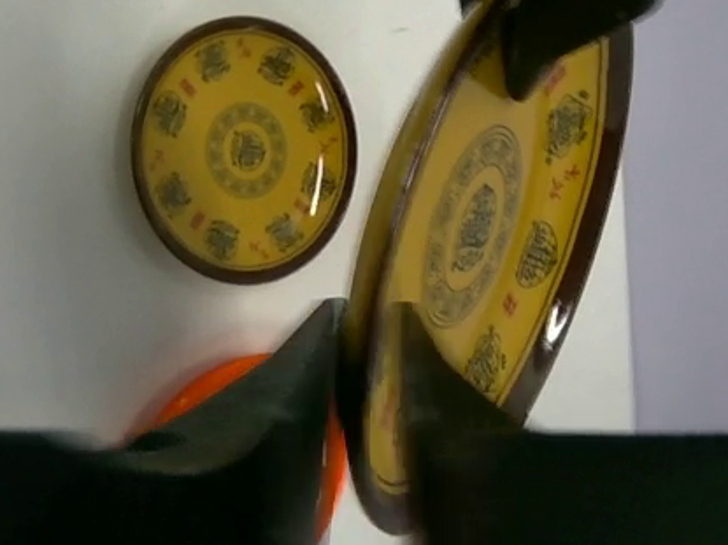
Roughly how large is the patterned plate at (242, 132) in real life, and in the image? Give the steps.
Real span ≈ 15.0 cm
Edge pixels: (243, 18), (243, 283)
Span in pixels = 283 - 18 = 265 px
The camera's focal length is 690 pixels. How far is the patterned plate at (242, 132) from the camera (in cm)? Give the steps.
Depth = focal length × real span / span in pixels = 690 × 15.0 / 265 = 39.1 cm
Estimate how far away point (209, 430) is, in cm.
7.9
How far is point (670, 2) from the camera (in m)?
0.656
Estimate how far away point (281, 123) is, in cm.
41.4
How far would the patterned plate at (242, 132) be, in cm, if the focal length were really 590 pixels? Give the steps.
Depth = focal length × real span / span in pixels = 590 × 15.0 / 265 = 33.4 cm
